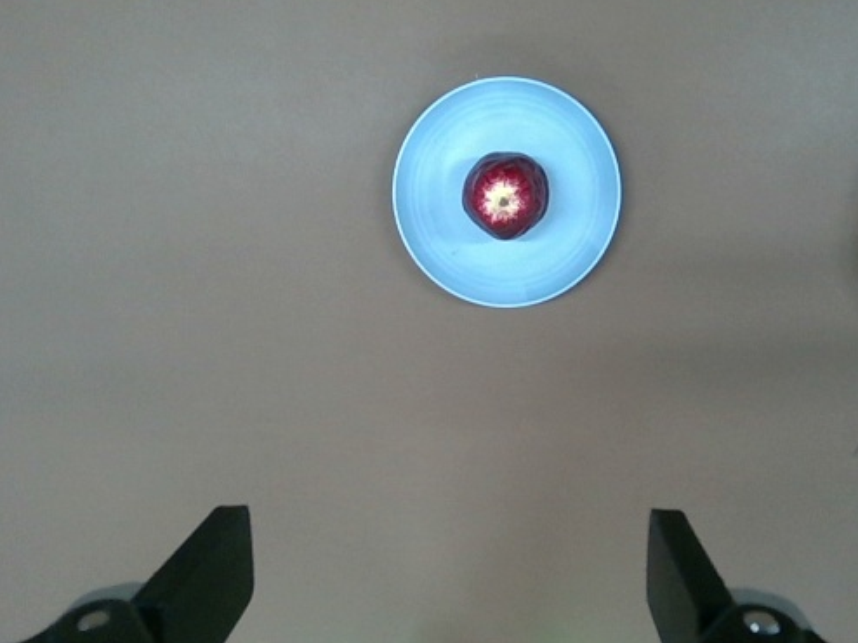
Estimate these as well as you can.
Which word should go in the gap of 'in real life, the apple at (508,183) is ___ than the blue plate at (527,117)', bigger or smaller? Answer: smaller
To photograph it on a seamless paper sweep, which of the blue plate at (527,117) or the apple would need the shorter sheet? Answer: the apple
